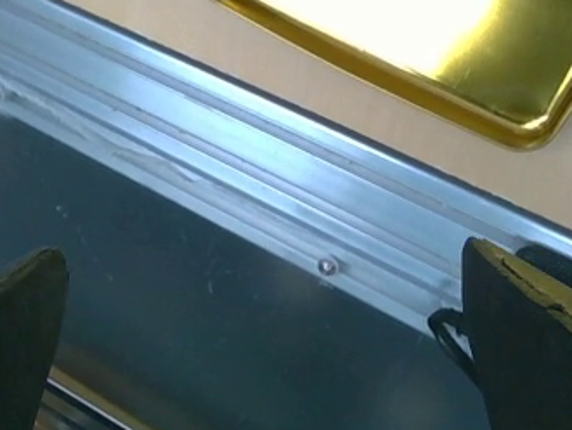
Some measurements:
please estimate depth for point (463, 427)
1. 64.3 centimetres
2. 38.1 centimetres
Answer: 2.
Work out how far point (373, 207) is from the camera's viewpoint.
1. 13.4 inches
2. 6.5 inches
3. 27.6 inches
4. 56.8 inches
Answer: 1.
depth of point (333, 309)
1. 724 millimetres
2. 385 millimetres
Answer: 2.
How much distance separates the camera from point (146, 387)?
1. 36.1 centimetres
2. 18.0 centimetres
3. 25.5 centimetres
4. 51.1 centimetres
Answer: 4.
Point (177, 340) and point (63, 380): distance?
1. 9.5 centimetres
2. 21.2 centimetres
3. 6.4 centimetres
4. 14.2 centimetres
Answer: 4.
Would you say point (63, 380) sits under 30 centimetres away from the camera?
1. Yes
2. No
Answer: 2.
